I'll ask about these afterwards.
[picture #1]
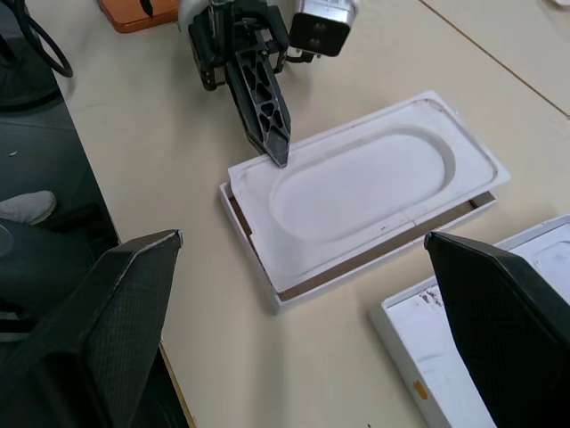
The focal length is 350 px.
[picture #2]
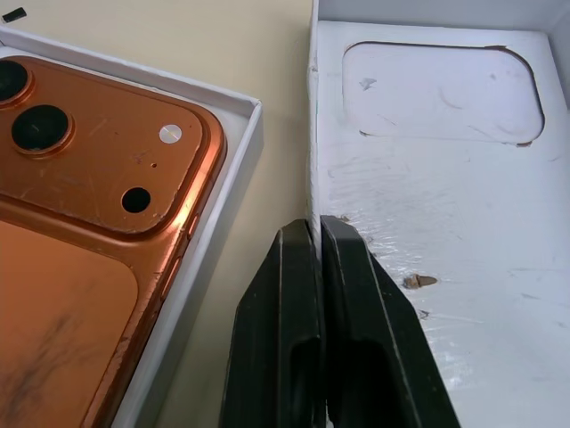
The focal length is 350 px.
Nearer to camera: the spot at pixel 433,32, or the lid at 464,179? The closer one is the lid at 464,179.
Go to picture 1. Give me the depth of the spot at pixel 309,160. Roughly 249 mm.
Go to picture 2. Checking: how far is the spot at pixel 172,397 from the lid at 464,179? The distance is about 114 mm.
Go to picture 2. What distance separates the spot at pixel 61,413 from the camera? Approximately 73 mm.
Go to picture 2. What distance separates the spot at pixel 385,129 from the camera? Roughly 126 mm.
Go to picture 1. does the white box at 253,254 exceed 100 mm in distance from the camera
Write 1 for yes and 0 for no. 1
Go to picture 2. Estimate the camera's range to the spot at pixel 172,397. It's 92 mm away.
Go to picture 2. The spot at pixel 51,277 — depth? The camera is 86 mm from the spot at pixel 51,277.
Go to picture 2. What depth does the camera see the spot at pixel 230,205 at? 108 mm or so.
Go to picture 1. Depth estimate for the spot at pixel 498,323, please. That's 70 mm.
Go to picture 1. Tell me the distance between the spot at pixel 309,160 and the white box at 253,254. I get 77 mm.
